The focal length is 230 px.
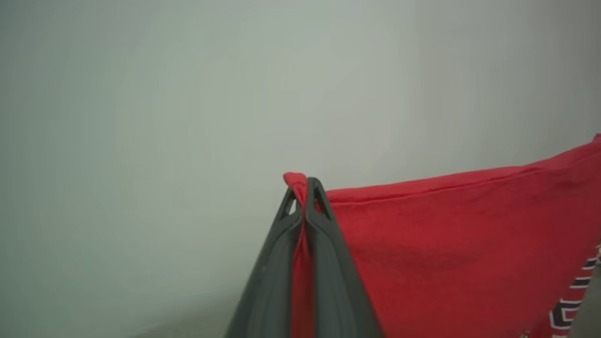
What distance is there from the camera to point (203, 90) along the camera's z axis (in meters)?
0.39

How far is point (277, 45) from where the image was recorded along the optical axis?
0.42 meters

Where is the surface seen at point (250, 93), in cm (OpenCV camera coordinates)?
(-9.2, -16.1, 41.7)

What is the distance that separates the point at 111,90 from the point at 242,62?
211 millimetres

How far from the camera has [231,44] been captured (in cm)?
38.9

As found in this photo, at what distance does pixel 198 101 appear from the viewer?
38.8 cm

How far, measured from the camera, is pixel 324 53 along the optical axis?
1.470 feet

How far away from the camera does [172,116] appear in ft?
1.24

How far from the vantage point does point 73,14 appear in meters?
0.30

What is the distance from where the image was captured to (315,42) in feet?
1.44

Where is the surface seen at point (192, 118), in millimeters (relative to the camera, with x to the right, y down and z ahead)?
(-187, -108, 390)

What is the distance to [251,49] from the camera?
402 mm

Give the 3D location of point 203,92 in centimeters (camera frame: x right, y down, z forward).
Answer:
(-16.8, -15.3, 38.8)
